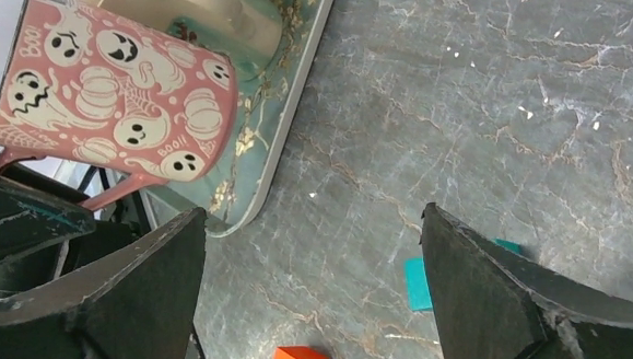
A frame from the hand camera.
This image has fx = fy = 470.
**Question:** What's the camera's distance to the spot at (x=360, y=78)?
a: 660 mm b: 323 mm c: 158 mm d: 1350 mm
**Answer:** b

**Question:** How far would I have to move to get from the spot at (x=201, y=288) to the spot at (x=176, y=53) in a straight line?
a: 317 mm b: 145 mm c: 215 mm
**Answer:** c

**Question:** From the camera's point of view, is the spot at (x=313, y=91) or the spot at (x=22, y=243) farther away?
a: the spot at (x=22, y=243) b: the spot at (x=313, y=91)
**Answer:** b

**Question:** Let me know the depth of the spot at (x=412, y=8).
a: 153 mm b: 304 mm
**Answer:** b

**Question:** So how far away from us is the spot at (x=176, y=53) in this picture?
a: 60 mm b: 258 mm c: 124 mm d: 29 mm
**Answer:** b

